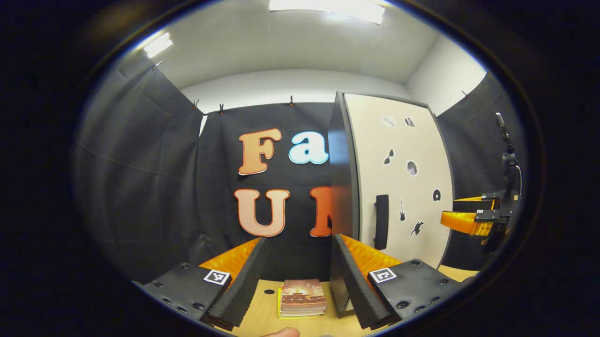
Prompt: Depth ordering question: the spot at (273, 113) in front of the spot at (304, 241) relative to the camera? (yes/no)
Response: no

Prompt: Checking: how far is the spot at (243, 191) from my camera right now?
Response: 78.9 cm

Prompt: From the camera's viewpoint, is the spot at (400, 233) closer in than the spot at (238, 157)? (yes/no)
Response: yes

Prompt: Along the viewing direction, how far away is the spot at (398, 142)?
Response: 32.4 cm

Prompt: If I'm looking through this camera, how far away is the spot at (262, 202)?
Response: 76.6 cm

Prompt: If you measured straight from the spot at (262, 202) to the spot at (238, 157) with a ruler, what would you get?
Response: 34.0 cm

